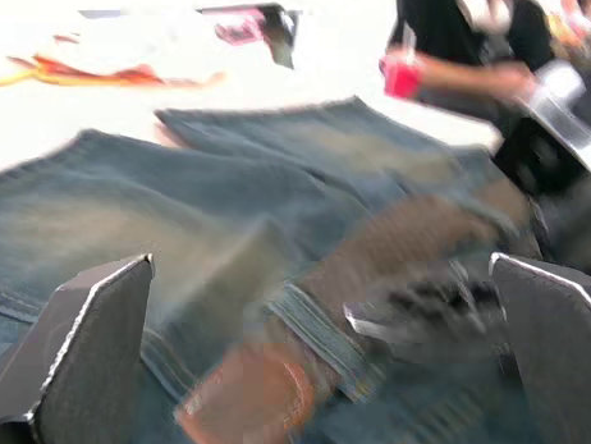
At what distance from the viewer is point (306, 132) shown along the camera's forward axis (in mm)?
527

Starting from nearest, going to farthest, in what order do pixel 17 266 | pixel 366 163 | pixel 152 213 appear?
pixel 17 266 < pixel 152 213 < pixel 366 163

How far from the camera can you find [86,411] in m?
0.068

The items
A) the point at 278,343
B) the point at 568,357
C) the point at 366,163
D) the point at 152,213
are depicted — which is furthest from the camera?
the point at 366,163

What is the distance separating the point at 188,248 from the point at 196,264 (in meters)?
0.016

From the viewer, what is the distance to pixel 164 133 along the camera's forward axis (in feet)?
1.514

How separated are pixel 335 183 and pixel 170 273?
169 millimetres

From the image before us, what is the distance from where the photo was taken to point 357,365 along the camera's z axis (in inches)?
6.70

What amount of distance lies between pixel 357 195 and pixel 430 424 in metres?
0.204

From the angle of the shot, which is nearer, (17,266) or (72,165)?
(17,266)

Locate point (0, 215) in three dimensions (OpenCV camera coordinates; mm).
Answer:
(-174, -4, 291)

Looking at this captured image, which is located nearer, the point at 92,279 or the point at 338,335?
the point at 92,279

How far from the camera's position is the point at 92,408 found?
0.070 meters

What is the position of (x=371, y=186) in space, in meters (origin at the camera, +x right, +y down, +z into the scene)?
(0.060, -0.028, 0.401)

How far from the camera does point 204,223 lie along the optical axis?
31.8cm

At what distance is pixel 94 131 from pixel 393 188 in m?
0.246

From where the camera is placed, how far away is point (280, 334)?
0.548ft

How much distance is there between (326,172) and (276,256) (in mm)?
151

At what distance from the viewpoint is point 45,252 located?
26.7 cm

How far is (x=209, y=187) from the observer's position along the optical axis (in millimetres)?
363

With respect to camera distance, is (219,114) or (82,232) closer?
(82,232)

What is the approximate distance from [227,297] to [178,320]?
0.029 meters

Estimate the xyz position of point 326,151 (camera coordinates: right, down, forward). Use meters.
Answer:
(0.030, -0.067, 0.485)
